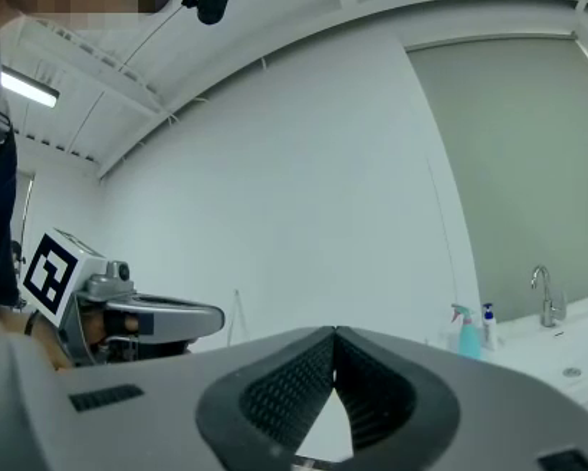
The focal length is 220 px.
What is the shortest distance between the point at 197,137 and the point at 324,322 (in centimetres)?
162.7

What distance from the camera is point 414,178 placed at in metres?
0.828

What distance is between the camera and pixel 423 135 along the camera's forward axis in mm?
822

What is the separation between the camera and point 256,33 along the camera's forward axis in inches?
47.66

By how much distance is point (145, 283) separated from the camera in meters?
1.758

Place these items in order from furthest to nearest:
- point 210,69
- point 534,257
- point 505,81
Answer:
point 210,69 > point 505,81 > point 534,257

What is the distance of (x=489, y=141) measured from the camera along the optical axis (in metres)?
0.790

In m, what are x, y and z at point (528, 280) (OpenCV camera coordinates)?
(1.094, 0.243, 0.660)

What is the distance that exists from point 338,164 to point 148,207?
1.760 metres

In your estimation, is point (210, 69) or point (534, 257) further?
point (210, 69)

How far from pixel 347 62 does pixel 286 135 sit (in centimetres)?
59.6

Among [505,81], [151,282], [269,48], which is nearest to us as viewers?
[505,81]

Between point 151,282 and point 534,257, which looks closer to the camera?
point 534,257

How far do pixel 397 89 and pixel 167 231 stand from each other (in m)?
1.832

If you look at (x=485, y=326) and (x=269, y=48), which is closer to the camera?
(x=485, y=326)

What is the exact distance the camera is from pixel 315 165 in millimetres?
1075

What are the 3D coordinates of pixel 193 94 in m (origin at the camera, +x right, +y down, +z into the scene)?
(-0.873, -1.130, 1.570)

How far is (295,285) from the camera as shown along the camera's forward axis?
1.057 m

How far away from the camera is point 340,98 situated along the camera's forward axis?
1055mm

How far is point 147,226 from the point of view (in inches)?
72.38

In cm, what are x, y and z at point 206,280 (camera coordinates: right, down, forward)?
(-55.7, 28.4, 136.9)

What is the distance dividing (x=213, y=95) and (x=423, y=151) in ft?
5.622

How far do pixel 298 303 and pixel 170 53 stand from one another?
2037 millimetres
